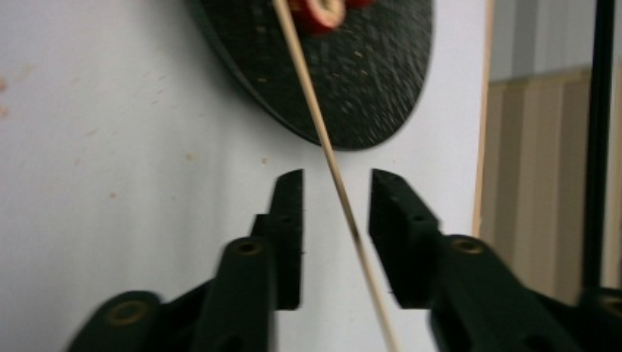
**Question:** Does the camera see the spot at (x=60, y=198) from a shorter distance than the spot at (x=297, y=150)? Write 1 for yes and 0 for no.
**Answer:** 1

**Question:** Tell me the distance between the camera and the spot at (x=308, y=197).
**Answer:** 185 mm

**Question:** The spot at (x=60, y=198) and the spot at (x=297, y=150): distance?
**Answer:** 107 mm

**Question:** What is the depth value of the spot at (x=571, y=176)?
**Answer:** 1206 mm

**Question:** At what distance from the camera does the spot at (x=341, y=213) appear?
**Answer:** 207 mm

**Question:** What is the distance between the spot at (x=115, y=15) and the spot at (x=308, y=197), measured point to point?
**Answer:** 122 mm

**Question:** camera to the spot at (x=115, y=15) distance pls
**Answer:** 112 mm

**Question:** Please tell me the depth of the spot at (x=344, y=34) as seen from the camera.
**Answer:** 189 mm

